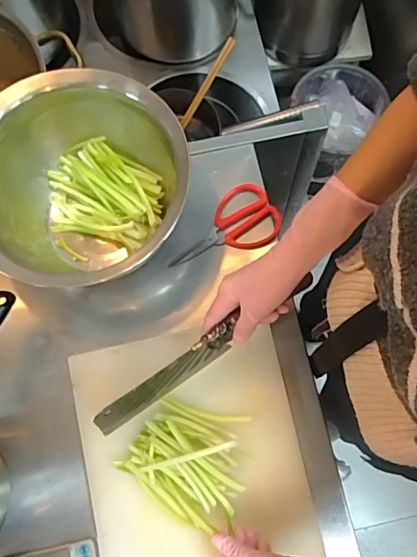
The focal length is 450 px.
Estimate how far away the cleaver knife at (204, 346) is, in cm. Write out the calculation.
Edges: (100, 431), (308, 273)
Real span across the line of sight ~ 30.5 cm
Span in pixels = sqrt((308 - 100)**2 + (431 - 273)**2) = 261 px
Distance = focal length * real span / span in pixels = 450 * 30.5 / 261 = 52.6 cm
